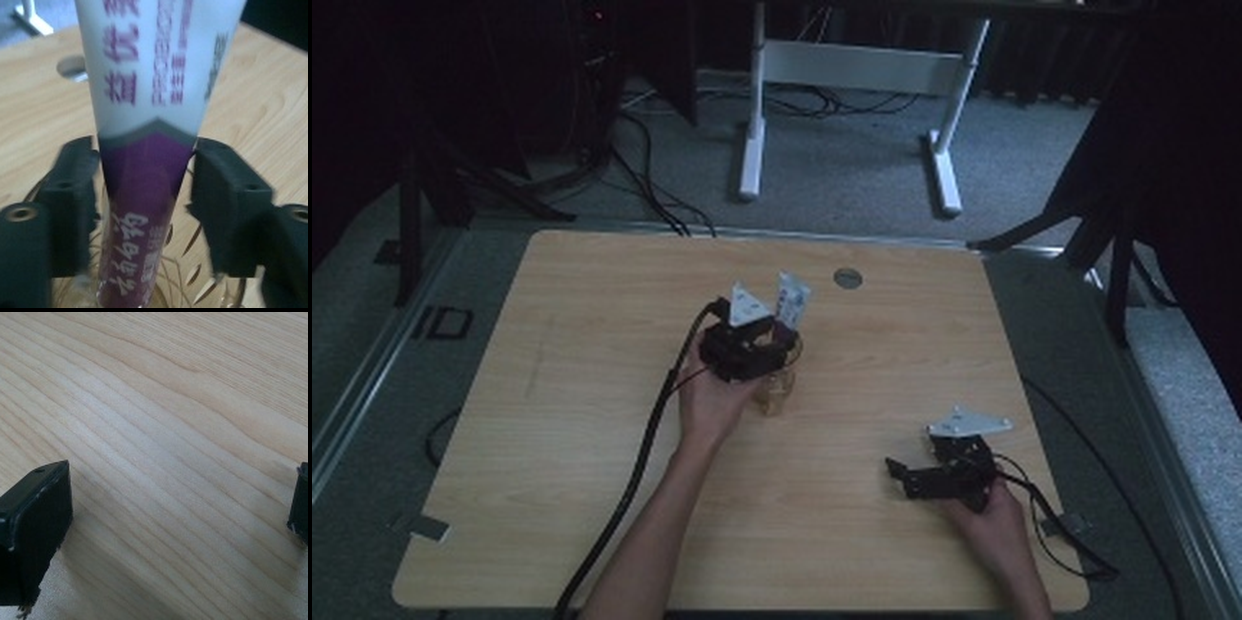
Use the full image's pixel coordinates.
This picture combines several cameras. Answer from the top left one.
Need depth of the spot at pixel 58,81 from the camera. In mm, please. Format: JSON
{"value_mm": 317}

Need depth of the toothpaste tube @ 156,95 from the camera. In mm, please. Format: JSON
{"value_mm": 76}

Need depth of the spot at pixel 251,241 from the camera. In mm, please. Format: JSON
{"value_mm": 80}

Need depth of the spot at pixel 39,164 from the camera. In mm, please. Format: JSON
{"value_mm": 241}

